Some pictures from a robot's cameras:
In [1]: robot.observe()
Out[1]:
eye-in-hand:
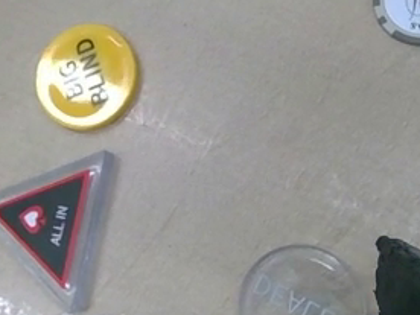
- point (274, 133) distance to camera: 11.1 inches.
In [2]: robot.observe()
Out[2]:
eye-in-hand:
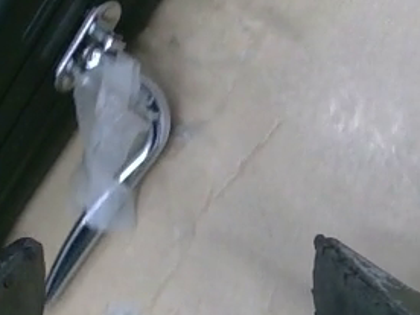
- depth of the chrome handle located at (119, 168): 9.0 inches.
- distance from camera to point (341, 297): 4.8 inches.
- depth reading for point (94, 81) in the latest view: 8.2 inches.
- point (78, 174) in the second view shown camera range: 9.7 inches.
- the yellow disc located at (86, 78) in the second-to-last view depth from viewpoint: 11.8 inches.
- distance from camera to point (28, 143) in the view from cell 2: 9.4 inches.
